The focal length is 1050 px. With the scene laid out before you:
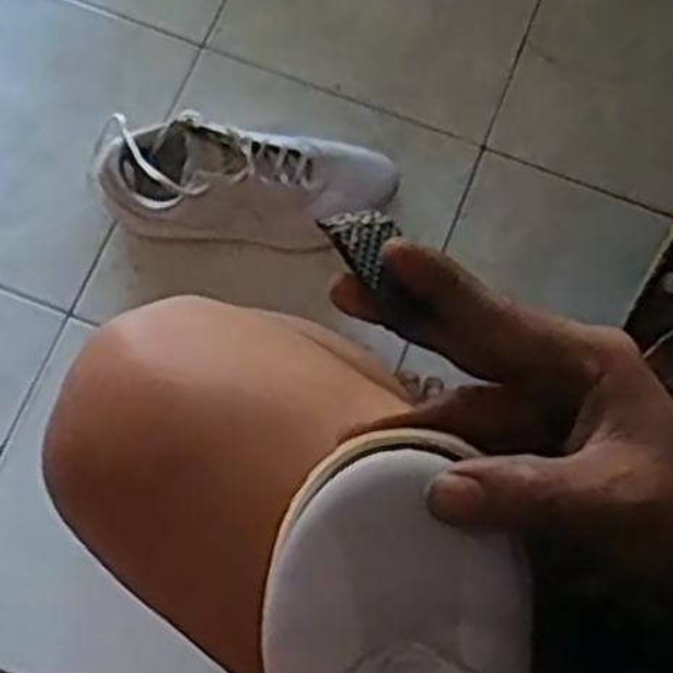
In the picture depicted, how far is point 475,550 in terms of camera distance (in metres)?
0.34

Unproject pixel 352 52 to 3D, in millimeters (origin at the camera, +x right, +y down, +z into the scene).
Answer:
(16, -285, 1038)

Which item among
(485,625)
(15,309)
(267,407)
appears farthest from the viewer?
(15,309)

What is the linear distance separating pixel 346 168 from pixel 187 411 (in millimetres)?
581

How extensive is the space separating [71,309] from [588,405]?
71.2 cm

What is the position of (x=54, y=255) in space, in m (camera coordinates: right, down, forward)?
(-0.262, -0.076, 0.991)

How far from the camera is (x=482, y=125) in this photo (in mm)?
1025

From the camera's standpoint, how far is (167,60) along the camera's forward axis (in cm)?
102.1

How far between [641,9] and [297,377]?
0.78 m

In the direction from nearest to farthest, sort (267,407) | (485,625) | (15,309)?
(485,625) → (267,407) → (15,309)

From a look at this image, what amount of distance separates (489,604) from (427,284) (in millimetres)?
107

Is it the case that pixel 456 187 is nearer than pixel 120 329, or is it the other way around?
pixel 120 329

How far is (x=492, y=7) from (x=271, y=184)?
33.7 centimetres

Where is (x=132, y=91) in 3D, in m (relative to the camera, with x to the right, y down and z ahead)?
(-0.193, -0.232, 0.991)

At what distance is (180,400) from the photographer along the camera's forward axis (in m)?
0.42

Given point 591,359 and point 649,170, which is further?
point 649,170

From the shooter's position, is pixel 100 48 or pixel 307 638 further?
pixel 100 48

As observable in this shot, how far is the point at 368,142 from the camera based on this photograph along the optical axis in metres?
1.02

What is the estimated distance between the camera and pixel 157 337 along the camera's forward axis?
17.91 inches

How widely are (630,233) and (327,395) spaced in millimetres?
635

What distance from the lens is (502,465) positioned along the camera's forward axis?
0.33 m

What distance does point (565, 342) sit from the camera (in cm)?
35.7

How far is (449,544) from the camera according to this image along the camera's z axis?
1.120 feet
